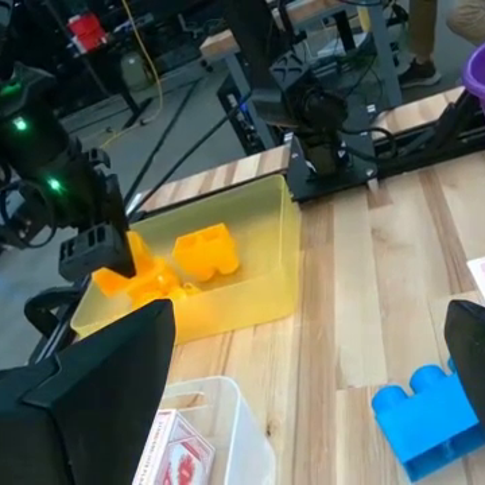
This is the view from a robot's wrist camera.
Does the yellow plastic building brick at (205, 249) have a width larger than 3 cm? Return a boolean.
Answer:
True
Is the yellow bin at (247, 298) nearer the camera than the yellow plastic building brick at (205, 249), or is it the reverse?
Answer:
The yellow bin.
